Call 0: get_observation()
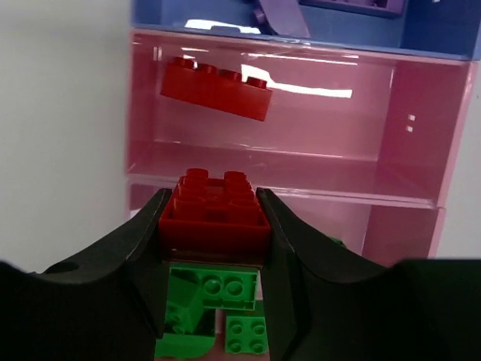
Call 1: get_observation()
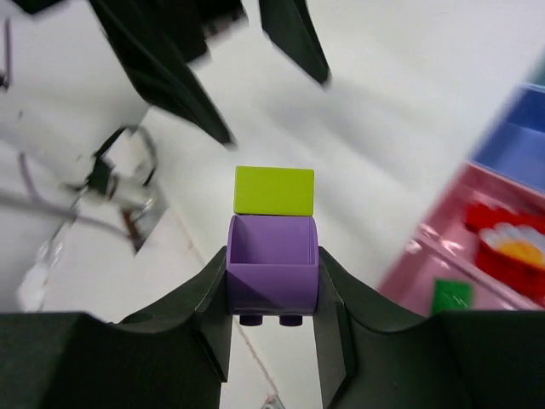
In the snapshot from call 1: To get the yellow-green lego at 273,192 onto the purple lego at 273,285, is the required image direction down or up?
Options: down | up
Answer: down
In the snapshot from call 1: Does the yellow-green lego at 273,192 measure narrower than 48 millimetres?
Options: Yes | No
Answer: Yes
